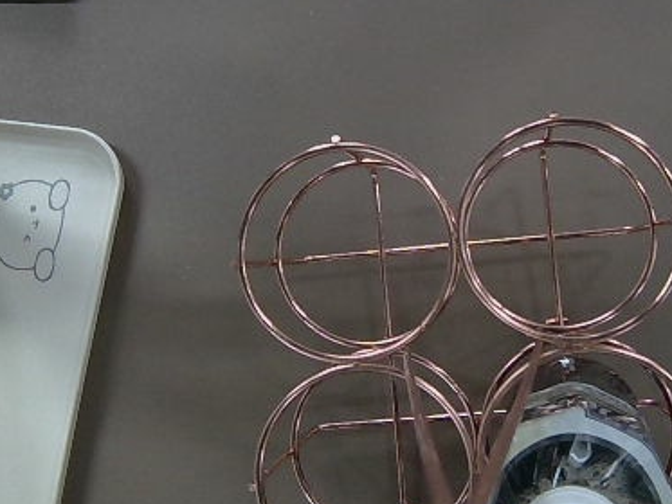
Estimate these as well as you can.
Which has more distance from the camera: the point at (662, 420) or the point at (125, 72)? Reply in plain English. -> It's the point at (125, 72).
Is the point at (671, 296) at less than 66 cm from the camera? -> yes
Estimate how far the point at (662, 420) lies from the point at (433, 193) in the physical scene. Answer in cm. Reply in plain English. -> ~16.6 cm
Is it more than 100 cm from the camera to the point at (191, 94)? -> no
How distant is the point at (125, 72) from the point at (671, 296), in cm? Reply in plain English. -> I'd say 33.6 cm.
